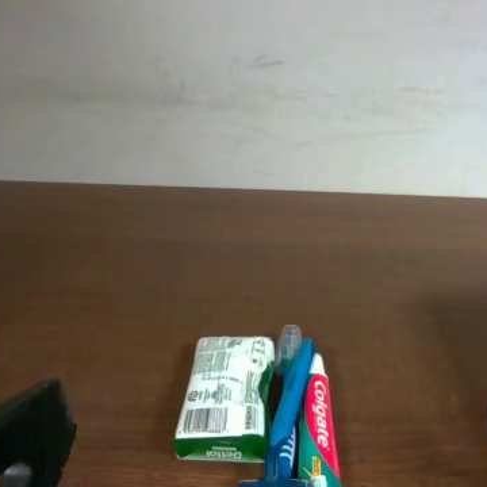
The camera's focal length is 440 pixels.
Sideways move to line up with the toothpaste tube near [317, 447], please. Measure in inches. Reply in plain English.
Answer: For the fingers to line up with the toothpaste tube near [317, 447], the hand should shift 0.7 in right.
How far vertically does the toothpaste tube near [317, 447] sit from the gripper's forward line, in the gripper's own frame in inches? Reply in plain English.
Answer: On the wrist cam picture, the toothpaste tube near [317, 447] is away from where the fingers aim, vertically, by 5.7 in down.
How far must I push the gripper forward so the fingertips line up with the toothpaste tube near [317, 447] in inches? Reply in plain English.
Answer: The toothpaste tube near [317, 447] lies ahead of the gripper tips, along the gripper axis, by 4.2 in.
